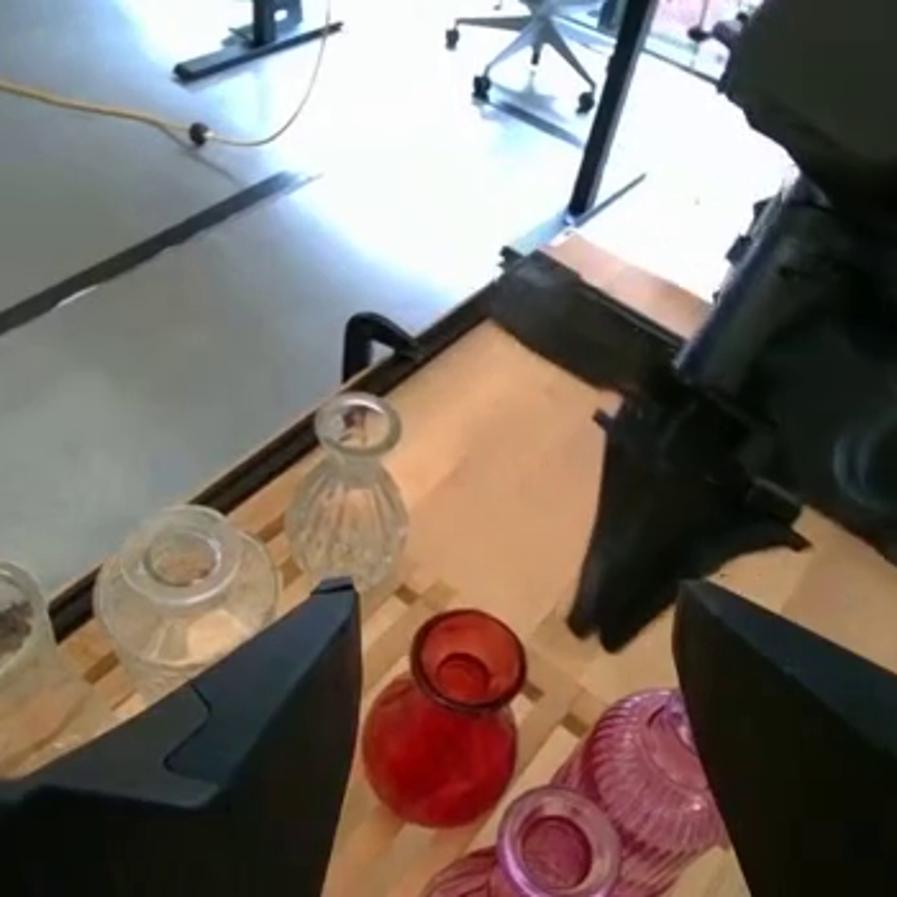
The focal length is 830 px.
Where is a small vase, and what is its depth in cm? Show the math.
Pixel: (344, 521)
Edges: (306, 477), (404, 505)
Span in the image = sqrt((404 - 306)^2 + (505 - 477)^2) = 102 px
Real span ≈ 5.1 cm
Distance = focal length * real span / span in the image = 830 * 5.1 / 102 = 41.5 cm
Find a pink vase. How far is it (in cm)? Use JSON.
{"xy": [629, 767], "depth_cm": 30.2}
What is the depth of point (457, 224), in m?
2.521
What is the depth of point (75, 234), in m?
2.268
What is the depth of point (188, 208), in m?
2.399
